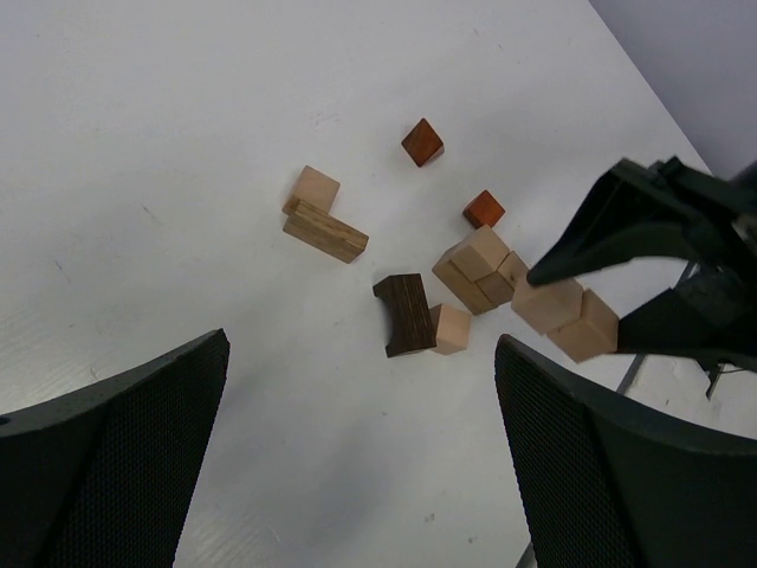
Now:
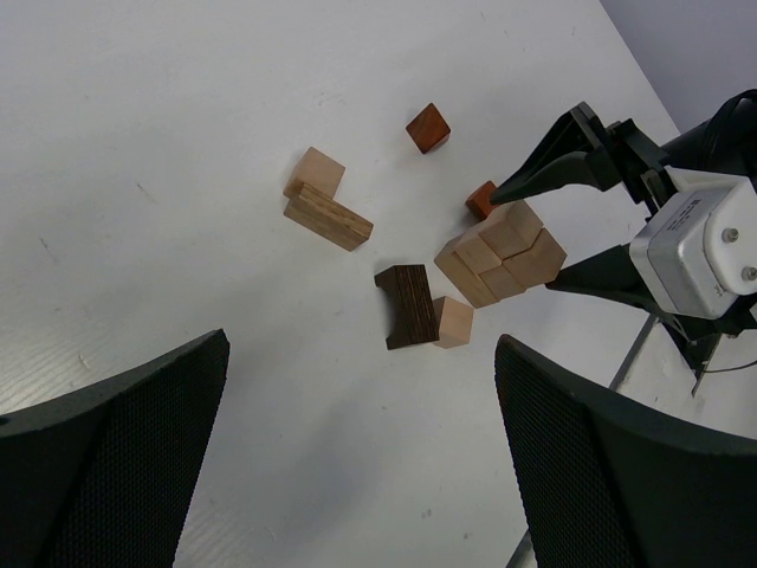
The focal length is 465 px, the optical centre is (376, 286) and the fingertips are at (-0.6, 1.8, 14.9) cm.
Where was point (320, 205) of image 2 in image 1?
[316, 220]
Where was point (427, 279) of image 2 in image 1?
[423, 288]
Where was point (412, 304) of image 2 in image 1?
[408, 313]
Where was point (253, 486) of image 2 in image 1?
[258, 491]
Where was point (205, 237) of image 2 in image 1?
[208, 254]
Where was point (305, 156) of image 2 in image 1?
[302, 175]
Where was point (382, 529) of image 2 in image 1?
[386, 534]
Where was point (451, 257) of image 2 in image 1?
[447, 265]
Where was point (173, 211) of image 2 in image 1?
[177, 230]
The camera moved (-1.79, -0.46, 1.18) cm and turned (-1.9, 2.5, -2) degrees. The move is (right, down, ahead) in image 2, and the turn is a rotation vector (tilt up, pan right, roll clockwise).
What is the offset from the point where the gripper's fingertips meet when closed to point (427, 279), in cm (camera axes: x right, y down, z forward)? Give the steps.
In image 1: (423, 288)
Lens distortion: small
Corrected for the turn = (423, 288) rotated by (1.9, -2.5, 2) degrees = (403, 274)
Parallax in x = 403 - 427 = -24 px
Pixels from centre = 403 - 376 = 27 px
Depth = (focal length × move right - pixels from centre × move ahead) / parallax = (465 × (-1.79) - 27 × 1.18) / (-24) = (-832.35 - 31.86) / (-24) = -864.21 / (-24) = 36.0 cm
Right of the camera = (x - centre x) × depth / focal length = (427 - 376) × 36.0 / 465 = 3.9 cm
Down from the camera = (y - centre y) × depth / focal length = (279 - 286) × 36.0 / 465 = -0.5 cm
Offset = (right, down, depth) - fingertips = (3.9, -0.5, 36.0) - (-0.6, 1.8, 14.9) = (4.5, -2.3, 21.1) cm
Between the fingers? no
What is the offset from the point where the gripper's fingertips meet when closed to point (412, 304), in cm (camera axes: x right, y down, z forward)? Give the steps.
In image 1: (408, 313)
Lens distortion: small
Corrected for the turn = (408, 313) rotated by (1.9, -2.5, 2) degrees = (387, 298)
Parallax in x = 387 - 412 = -25 px
Pixels from centre = 387 - 376 = 11 px
Depth = (focal length × move right - pixels from centre × move ahead) / parallax = (465 × (-1.79) - 11 × 1.18) / (-25) = (-832.35 - 12.98) / (-25) = -845.33 / (-25) = 33.8 cm
Right of the camera = (x - centre x) × depth / focal length = (412 - 376) × 33.8 / 465 = 2.6 cm
Down from the camera = (y - centre y) × depth / focal length = (304 - 286) × 33.8 / 465 = 1.3 cm
Offset = (right, down, depth) - fingertips = (2.6, 1.3, 33.8) - (-0.6, 1.8, 14.9) = (3.2, -0.5, 18.9) cm
Between the fingers? no
